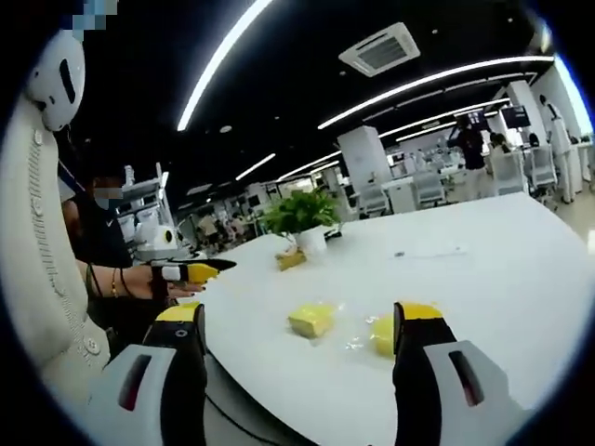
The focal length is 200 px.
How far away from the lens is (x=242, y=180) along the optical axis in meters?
5.611

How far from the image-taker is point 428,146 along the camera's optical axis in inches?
197.78

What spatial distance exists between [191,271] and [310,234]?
69.2 cm

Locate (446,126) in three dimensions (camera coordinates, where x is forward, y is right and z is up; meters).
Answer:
(4.490, 4.805, 3.032)

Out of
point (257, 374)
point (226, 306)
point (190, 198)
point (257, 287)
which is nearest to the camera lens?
point (257, 374)

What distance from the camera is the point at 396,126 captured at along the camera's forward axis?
5357mm

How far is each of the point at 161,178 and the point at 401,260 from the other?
2.451 m

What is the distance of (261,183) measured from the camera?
5.638m

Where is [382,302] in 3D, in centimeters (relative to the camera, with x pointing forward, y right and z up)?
(40.5, 19.8, -19.5)

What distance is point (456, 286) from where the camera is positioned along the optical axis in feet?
1.053

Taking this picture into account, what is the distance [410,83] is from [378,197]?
256.0cm

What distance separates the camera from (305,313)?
407mm

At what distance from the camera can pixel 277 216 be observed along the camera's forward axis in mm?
950

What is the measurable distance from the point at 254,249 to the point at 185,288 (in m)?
1.271

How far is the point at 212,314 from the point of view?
0.600 metres

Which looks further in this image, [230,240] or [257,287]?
[230,240]

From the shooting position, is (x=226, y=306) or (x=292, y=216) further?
(x=292, y=216)
